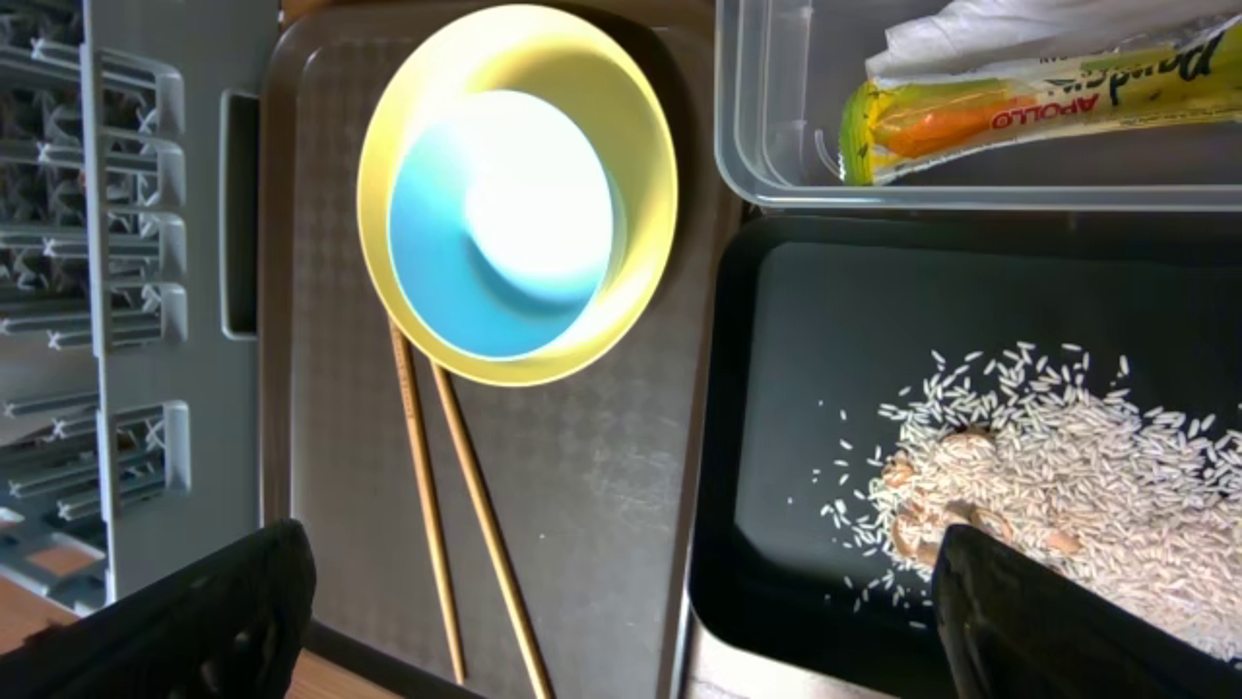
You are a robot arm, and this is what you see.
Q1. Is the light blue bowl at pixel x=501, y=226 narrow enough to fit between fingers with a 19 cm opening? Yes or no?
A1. yes

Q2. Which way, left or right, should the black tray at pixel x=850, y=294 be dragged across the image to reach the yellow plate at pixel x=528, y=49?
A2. left

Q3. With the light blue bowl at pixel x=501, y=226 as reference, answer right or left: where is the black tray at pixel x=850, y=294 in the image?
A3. right

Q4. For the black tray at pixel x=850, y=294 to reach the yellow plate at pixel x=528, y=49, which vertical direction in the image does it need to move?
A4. up

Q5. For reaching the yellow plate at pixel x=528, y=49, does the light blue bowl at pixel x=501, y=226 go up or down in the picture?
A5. up

